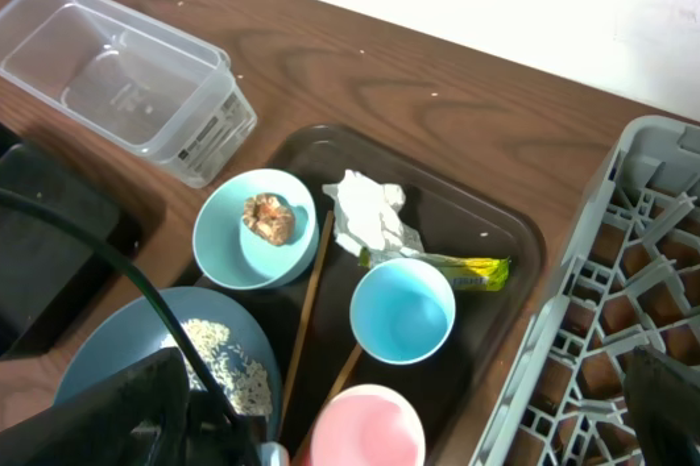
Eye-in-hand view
7 in: is the small light-blue bowl at <241, 261> wider than that?

No

